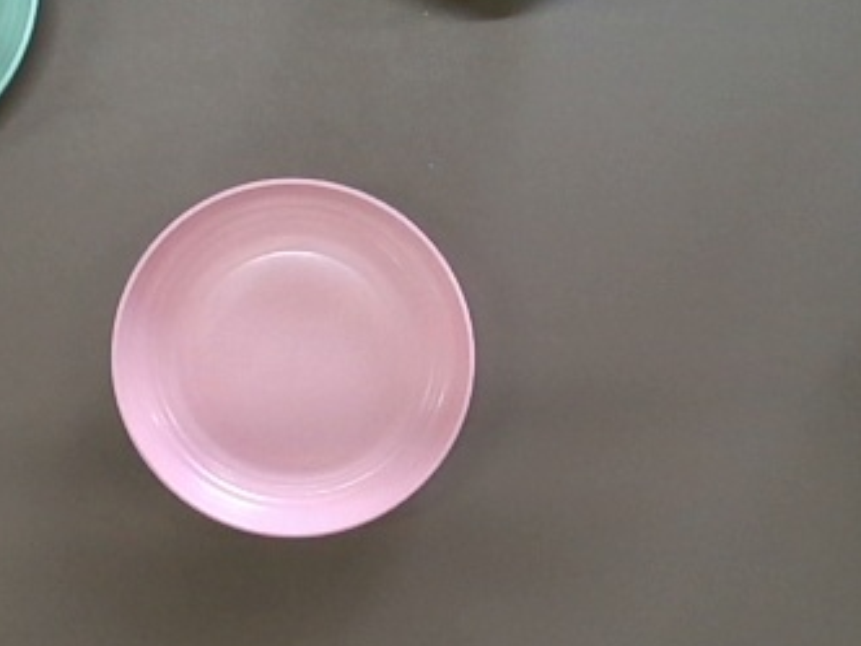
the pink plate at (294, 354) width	19.5 cm
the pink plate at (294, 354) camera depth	57.0 cm
